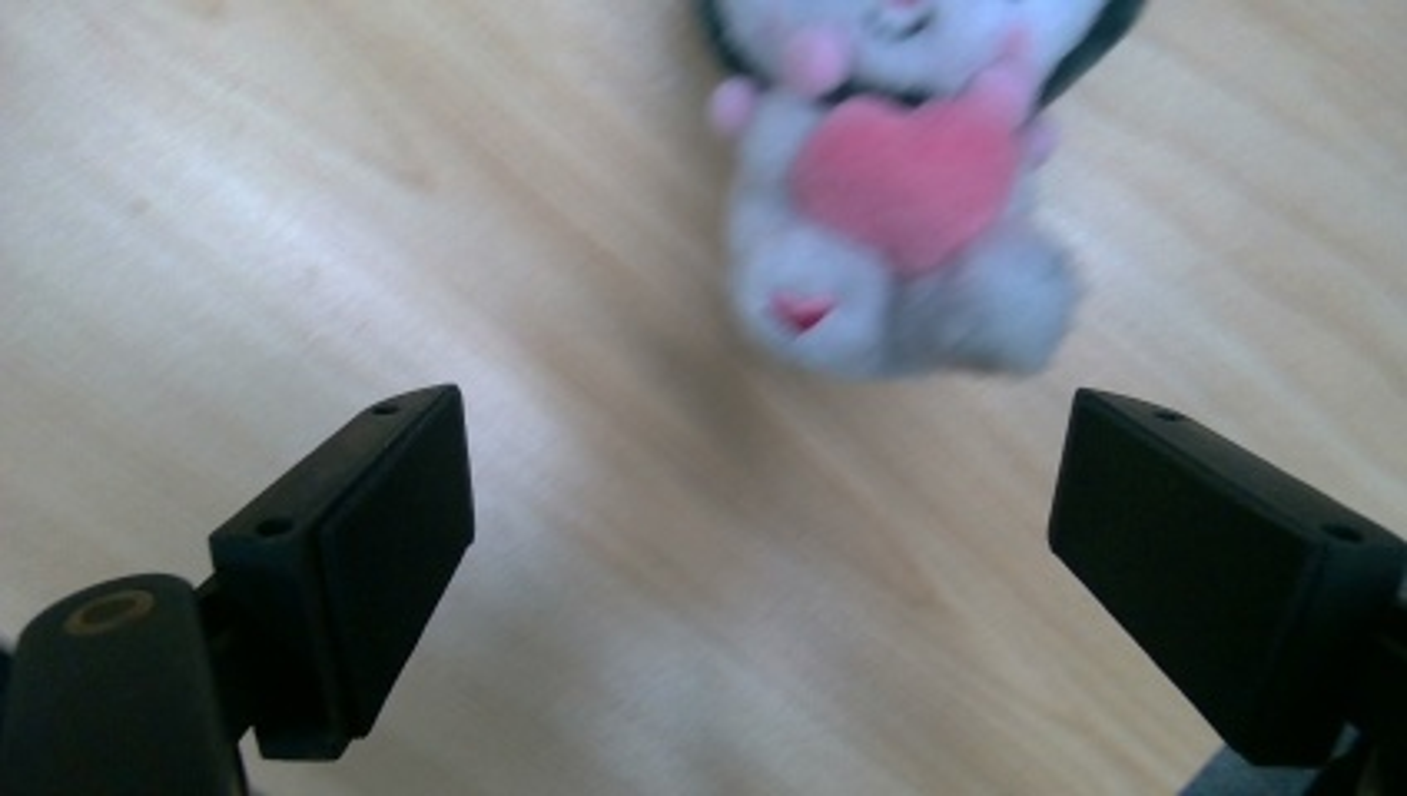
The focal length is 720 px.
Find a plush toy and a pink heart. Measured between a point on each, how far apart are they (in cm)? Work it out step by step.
Plush toy: pixel (900, 273), depth: about 10.1 cm
Pink heart: pixel (907, 174), depth: about 9.7 cm
Gap across the image: about 1.3 cm
Depth gap = 10.1 - 9.7 = 0.4 cm
Total distance = sqrt(gap across the image^2 + depth gap^2) = sqrt(1.3^2 + 0.4^2) = 1.4 cm
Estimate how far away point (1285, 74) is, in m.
0.150
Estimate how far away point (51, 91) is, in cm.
13.7
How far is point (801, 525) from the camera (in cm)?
15.9
